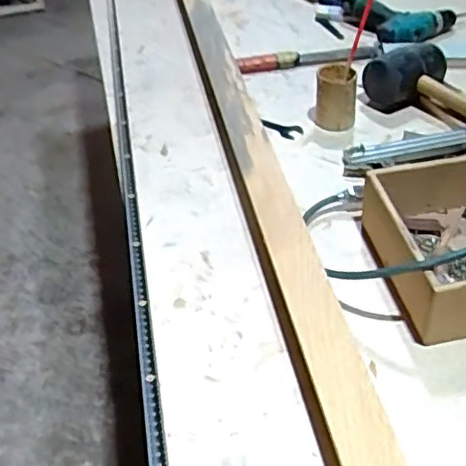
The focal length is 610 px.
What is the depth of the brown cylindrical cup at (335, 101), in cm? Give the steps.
Endpoints: (338, 63), (333, 131)
True size ≈ 10.8 cm
Apparent size = √((338 - 333)² + (131 - 63)²) = 68 px
Distance = focal length · true size / apparent size = 610 · 10.8 / 68 = 96.9 cm
